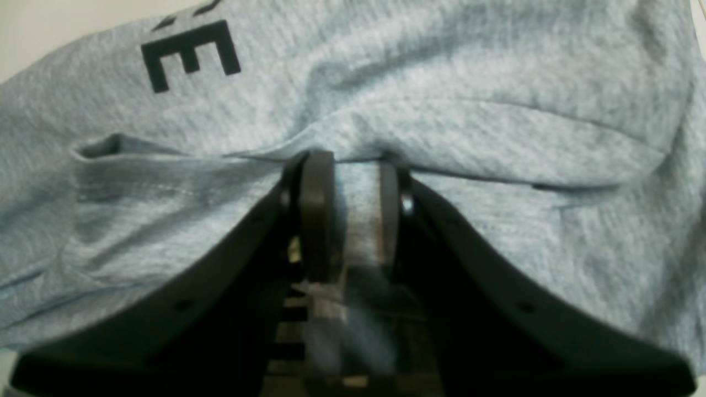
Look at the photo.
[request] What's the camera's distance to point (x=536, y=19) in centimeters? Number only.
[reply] 11.6
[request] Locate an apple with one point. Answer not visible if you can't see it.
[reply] not visible
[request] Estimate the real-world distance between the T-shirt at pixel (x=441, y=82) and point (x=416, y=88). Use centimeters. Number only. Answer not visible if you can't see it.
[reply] 1.0
